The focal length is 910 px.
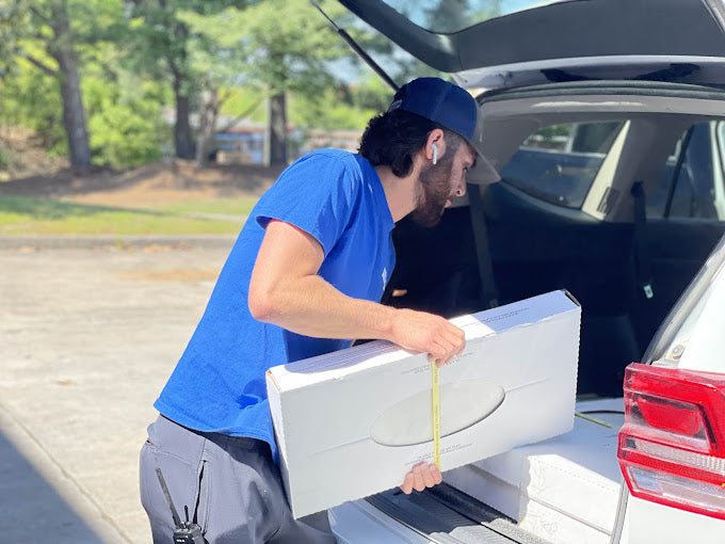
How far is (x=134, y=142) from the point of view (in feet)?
123

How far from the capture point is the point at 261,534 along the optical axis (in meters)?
2.06

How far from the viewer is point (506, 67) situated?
2584 millimetres

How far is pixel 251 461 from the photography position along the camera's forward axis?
2.03 meters

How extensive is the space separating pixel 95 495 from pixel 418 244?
208cm

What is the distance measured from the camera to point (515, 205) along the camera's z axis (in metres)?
3.56

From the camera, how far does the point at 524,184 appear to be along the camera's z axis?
145 inches

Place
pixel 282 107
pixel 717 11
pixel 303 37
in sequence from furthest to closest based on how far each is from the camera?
pixel 282 107
pixel 303 37
pixel 717 11

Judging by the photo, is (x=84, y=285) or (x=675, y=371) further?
(x=84, y=285)

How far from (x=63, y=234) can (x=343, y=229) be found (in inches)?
462

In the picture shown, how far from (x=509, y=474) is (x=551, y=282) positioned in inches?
57.5

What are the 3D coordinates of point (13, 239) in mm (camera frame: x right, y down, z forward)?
(-4622, -430, 12000)

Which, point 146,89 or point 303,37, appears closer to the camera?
point 303,37

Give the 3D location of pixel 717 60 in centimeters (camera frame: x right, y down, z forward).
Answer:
(76, -45, 194)

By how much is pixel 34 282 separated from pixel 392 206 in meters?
8.11

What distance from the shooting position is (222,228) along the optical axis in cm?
1481

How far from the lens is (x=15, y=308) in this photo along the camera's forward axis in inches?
317

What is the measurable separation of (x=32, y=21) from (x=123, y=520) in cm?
2201

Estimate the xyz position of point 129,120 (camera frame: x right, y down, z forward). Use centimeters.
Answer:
(-953, -622, 3709)

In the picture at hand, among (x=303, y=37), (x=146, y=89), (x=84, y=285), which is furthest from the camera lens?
(x=146, y=89)

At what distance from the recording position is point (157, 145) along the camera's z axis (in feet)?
127

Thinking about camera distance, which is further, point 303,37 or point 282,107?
point 282,107

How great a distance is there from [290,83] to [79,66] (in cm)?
983
